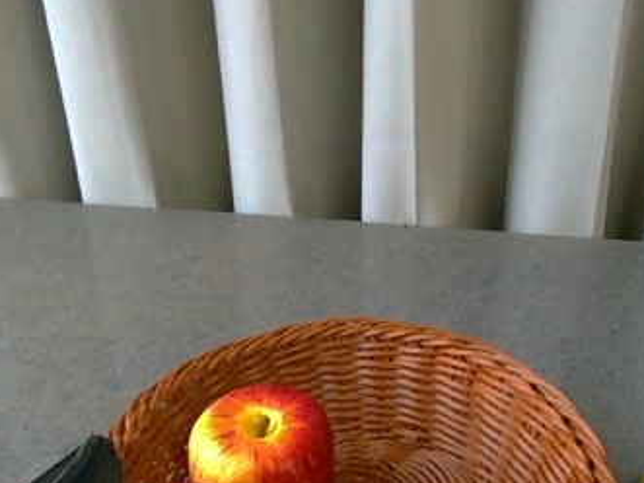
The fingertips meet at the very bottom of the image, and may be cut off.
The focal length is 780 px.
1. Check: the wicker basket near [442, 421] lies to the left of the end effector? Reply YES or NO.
NO
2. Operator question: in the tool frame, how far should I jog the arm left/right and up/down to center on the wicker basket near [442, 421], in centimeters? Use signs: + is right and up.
3.9, -20.3
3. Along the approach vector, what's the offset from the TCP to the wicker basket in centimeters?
26.1
